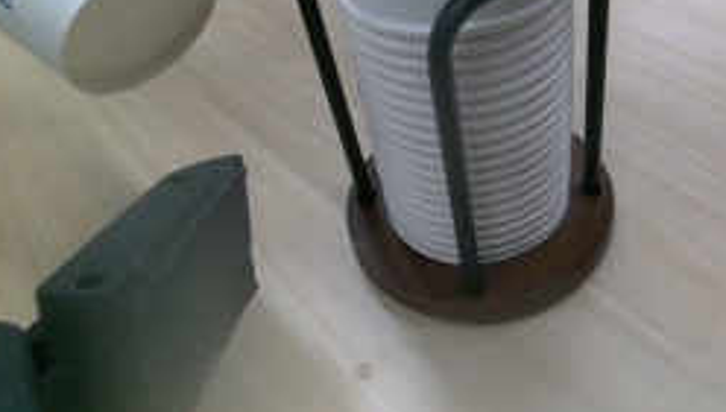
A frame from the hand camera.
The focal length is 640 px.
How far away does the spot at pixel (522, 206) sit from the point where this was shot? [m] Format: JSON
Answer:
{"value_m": 0.212}
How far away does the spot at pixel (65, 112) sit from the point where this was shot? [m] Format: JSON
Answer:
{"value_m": 0.374}
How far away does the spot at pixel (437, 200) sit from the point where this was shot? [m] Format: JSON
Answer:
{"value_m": 0.210}
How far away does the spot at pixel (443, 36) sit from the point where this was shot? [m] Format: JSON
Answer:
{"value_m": 0.145}
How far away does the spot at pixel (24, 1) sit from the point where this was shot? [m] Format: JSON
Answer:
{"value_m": 0.168}
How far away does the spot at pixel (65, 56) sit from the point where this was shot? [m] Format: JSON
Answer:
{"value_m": 0.173}
